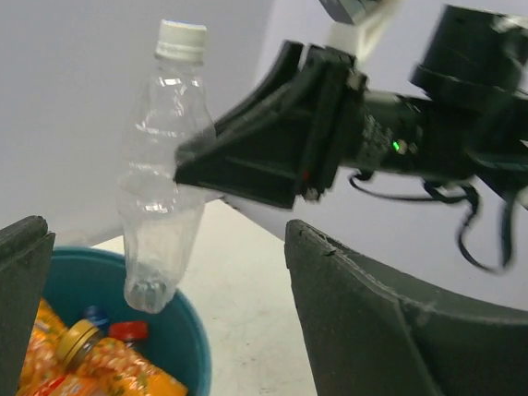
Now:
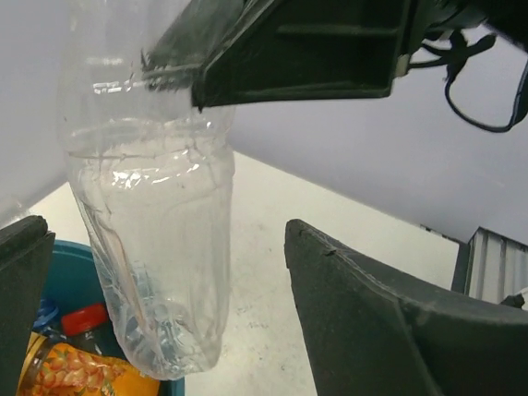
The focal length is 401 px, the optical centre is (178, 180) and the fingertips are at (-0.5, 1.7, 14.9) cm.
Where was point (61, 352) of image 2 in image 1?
[110, 341]
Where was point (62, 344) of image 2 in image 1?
[111, 338]
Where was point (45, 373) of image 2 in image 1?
[94, 354]
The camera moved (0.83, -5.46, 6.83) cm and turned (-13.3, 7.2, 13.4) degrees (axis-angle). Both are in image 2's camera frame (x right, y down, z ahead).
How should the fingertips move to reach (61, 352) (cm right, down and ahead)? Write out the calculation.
Same point in image 1: (110, 341)
Lens distortion: small
Corrected for the turn = (110, 341) rotated by (13.3, -7.2, -13.4) degrees = (91, 260)
Shift in y = 260 - 352 = -92 px
Pixels from centre = 260 - 180 = 80 px
Depth = (focal length * move down - pixels from centre * move ahead) / shift = (401 * (-5.46) - 80 * 6.83) / (-92) = (-2189.46 - 546.4) / (-92) = -2735.86 / (-92) = 29.7 cm
Right of the camera: about -8.8 cm
Down from the camera: about 12.9 cm
From the fingertips = (right, down, depth) - fingertips = (-8.8, 12.9, 29.7) - (-0.5, 1.7, 14.9) = (-8.3, 11.2, 14.8) cm
Between the fingers? no
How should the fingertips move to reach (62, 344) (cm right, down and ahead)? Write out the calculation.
Same point in image 1: (111, 338)
Lens distortion: small
Corrected for the turn = (111, 338) rotated by (13.3, -7.2, -13.4) degrees = (91, 257)
Shift in y = 257 - 344 = -87 px
Pixels from centre = 257 - 180 = 77 px
Depth = (focal length * move down - pixels from centre * move ahead) / shift = (401 * (-5.46) - 77 * 6.83) / (-87) = (-2189.46 - 525.91) / (-87) = -2715.37 / (-87) = 31.2 cm
Right of the camera: about -9.2 cm
Down from the camera: about 12.9 cm
From the fingertips = (right, down, depth) - fingertips = (-9.2, 12.9, 31.2) - (-0.5, 1.7, 14.9) = (-8.7, 11.2, 16.3) cm
Between the fingers? no
